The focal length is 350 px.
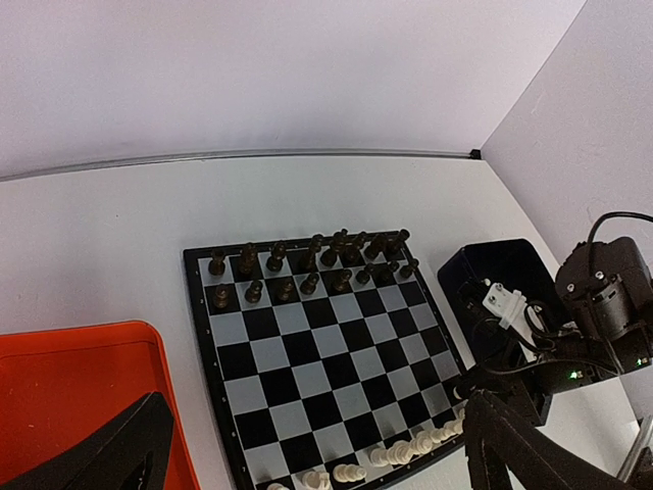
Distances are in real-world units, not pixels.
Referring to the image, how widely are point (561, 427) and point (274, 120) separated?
0.627 meters

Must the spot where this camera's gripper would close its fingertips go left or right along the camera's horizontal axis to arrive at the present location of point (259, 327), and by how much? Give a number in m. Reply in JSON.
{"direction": "left", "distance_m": 0.055}

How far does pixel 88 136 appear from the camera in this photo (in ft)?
1.232

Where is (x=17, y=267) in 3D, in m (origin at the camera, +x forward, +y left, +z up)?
(0.276, 0.321, -0.031)

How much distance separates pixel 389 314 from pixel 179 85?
375mm

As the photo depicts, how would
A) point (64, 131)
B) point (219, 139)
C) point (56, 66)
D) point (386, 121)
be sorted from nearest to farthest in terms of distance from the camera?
point (56, 66)
point (64, 131)
point (219, 139)
point (386, 121)

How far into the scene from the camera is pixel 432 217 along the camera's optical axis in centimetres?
53.5

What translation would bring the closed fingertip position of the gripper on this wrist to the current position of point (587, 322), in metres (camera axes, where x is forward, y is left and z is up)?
(0.096, -0.191, -0.006)

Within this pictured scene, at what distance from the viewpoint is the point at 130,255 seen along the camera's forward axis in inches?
13.24

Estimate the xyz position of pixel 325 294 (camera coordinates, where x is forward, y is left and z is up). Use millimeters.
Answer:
(369, -10, -59)

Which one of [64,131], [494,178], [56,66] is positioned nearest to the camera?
[56,66]

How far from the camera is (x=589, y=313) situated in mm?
185

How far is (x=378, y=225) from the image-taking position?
48.4cm

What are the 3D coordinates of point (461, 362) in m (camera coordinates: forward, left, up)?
(0.370, -0.171, -0.146)

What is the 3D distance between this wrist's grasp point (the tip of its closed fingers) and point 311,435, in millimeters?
218

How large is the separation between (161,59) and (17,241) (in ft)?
0.881

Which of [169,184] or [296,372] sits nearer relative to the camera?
[296,372]

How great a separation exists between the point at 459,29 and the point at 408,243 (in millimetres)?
356

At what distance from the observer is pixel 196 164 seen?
0.444 metres

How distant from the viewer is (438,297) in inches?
17.35

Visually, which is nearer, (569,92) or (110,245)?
(110,245)

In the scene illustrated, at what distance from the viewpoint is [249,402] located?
277mm

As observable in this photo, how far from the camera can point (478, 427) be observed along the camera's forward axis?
8.3 cm

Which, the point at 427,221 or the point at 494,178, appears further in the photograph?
the point at 494,178

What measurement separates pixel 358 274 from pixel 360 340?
0.259 feet

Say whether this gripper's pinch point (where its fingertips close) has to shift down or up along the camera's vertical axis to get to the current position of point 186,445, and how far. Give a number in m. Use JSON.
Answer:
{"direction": "down", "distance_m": 0.095}

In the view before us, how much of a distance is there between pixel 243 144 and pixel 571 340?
19.08 inches
